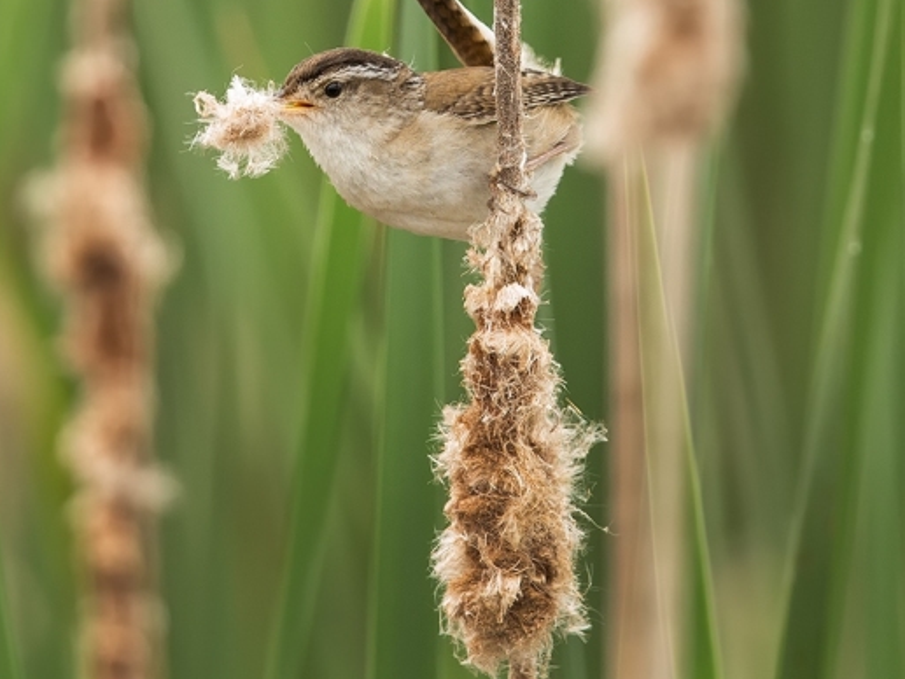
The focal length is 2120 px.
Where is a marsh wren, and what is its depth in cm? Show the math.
Location: (426, 118)
Edges: (282, 90), (576, 153)
Apparent span = √((576 − 282)² + (153 − 90)²) = 301 px
Real span ≈ 8.8 cm
Depth = focal length × real span ÷ apparent span = 2120 × 8.8 ÷ 301 = 62.0 cm
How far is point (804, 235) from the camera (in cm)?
70.2
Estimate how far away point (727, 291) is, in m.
0.67
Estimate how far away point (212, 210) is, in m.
0.66
